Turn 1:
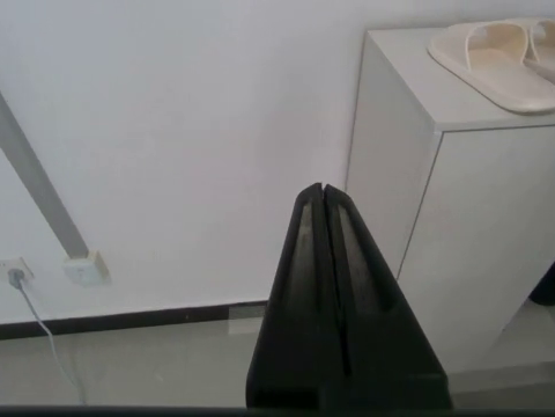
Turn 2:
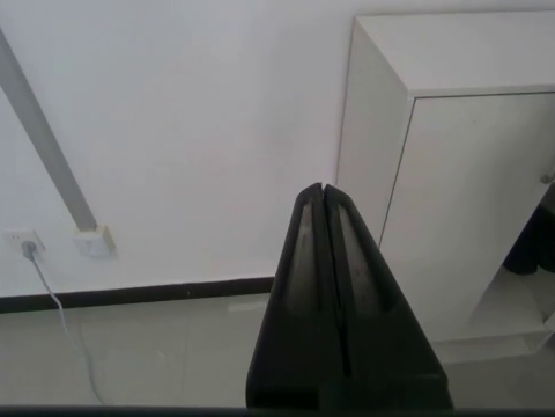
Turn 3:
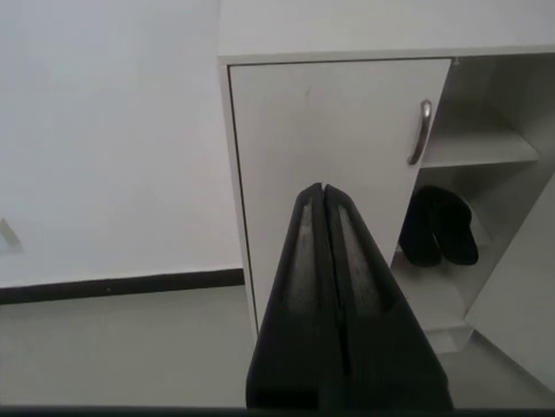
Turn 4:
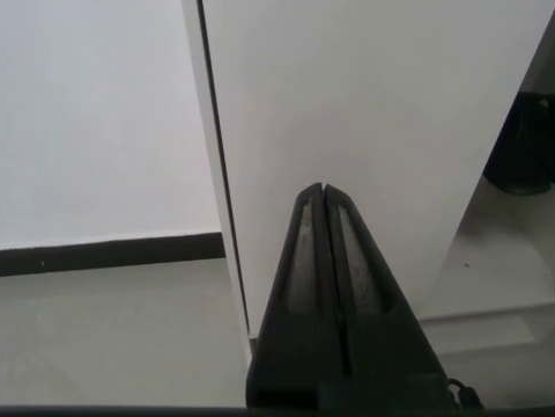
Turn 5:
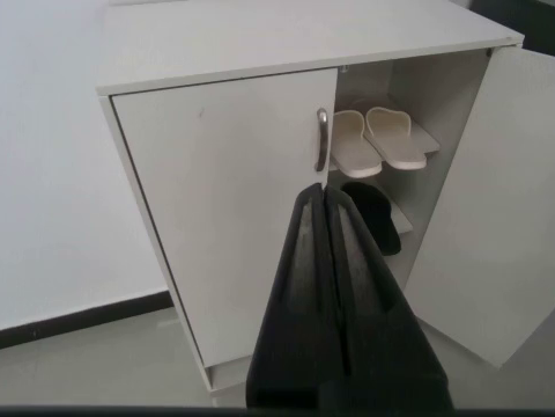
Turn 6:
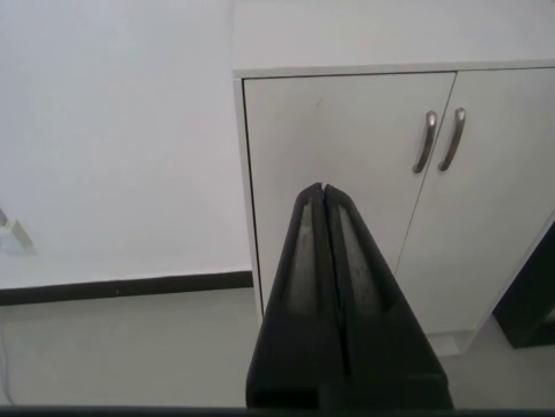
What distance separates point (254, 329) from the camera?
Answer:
roughly 97.3 centimetres
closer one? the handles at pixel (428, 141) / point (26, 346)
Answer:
the handles at pixel (428, 141)
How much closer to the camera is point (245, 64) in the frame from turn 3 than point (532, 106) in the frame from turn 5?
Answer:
10.6 centimetres
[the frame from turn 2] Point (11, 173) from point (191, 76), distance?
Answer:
roughly 40.9 centimetres
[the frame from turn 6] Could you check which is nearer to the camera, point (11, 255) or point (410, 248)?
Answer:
point (410, 248)
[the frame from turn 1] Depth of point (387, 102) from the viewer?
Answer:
roughly 46.8 centimetres
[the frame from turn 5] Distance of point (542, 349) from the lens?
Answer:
roughly 94.2 centimetres
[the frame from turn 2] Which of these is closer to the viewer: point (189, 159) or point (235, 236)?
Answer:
point (189, 159)
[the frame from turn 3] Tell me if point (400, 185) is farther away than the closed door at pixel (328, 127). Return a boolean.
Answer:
true
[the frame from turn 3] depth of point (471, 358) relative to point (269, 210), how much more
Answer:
roughly 40.1 centimetres
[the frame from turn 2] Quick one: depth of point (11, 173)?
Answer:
roughly 74.5 centimetres
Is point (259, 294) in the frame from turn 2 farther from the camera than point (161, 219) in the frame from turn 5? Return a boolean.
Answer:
true
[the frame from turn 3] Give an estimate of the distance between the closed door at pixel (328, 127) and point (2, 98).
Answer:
roughly 57.7 centimetres
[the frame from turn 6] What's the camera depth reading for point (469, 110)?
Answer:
roughly 44.2 centimetres
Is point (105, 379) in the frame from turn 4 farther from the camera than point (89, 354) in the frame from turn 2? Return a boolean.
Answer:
false
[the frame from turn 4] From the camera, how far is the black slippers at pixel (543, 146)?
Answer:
roughly 43.1 centimetres
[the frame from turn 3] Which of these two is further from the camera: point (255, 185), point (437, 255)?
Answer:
point (437, 255)
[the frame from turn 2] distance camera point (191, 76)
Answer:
roughly 64.6 centimetres
